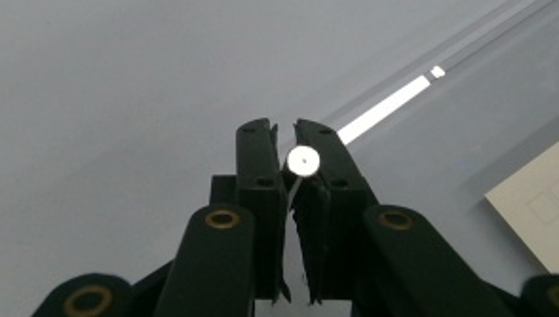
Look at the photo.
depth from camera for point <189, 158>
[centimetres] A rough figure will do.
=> 15cm.
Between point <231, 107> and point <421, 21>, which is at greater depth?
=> Point <421, 21>.
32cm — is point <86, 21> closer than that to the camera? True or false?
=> True.
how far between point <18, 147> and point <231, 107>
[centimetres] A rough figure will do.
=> 8cm.
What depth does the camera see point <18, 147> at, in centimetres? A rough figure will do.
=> 15cm.
